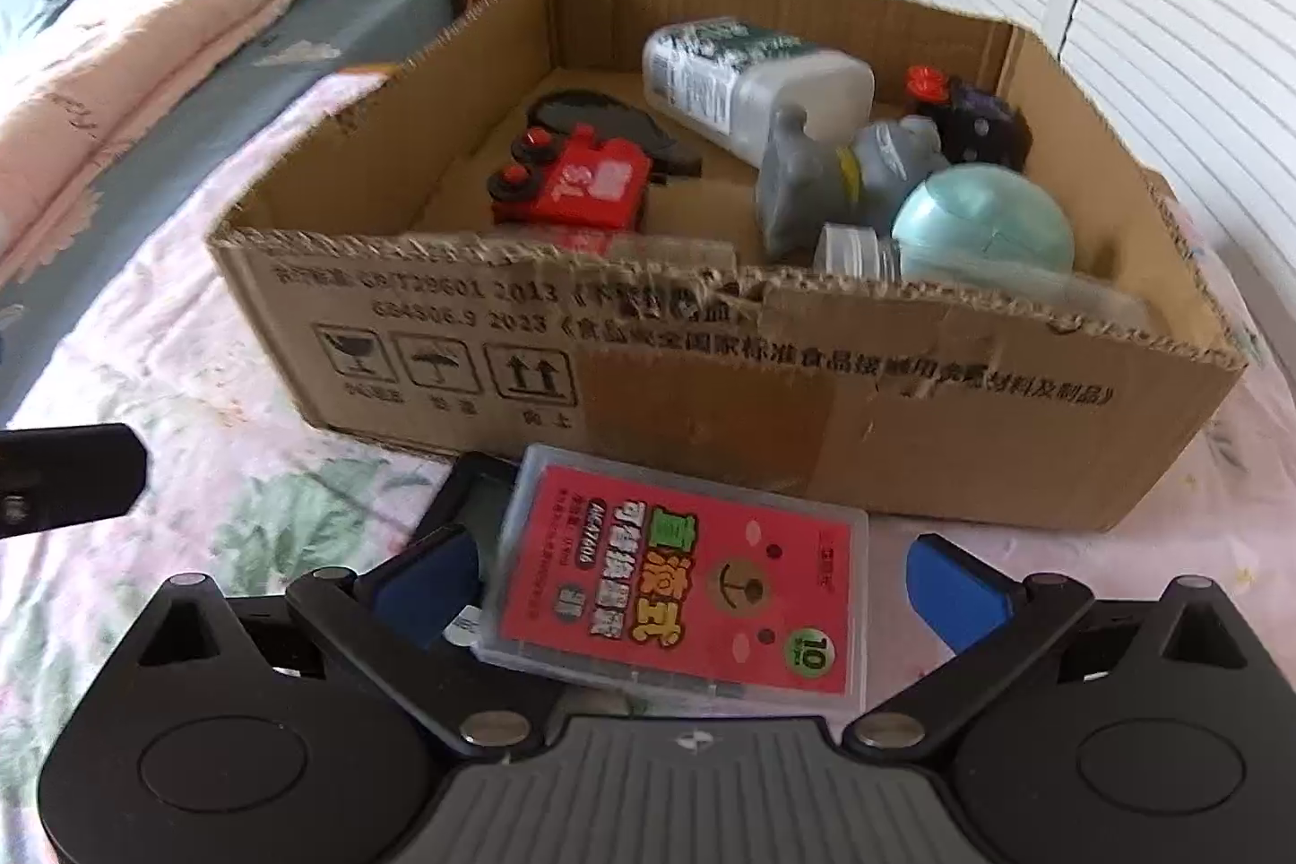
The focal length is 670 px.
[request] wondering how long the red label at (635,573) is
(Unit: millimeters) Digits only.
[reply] 76
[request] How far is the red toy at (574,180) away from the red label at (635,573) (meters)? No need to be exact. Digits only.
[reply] 0.12
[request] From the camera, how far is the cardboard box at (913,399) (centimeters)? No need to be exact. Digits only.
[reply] 13
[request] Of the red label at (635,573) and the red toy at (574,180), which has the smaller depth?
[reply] red label
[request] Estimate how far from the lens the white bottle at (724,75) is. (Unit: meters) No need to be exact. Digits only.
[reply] 0.24
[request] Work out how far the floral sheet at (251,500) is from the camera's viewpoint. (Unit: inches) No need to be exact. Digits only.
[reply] 7
